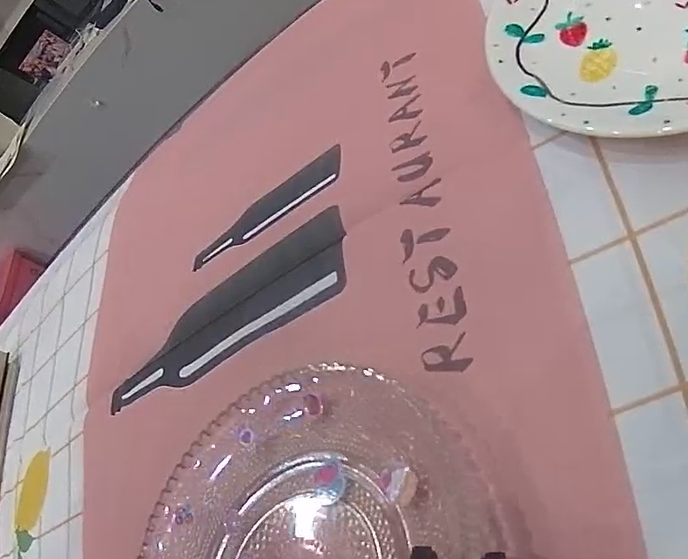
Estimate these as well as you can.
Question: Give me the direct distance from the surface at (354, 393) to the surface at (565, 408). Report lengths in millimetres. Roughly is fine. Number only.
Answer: 64

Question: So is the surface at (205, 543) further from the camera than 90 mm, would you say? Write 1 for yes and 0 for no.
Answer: 1

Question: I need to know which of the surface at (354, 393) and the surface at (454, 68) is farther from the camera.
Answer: surface at (454, 68)

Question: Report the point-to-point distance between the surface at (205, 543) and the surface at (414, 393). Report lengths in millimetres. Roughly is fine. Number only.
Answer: 88

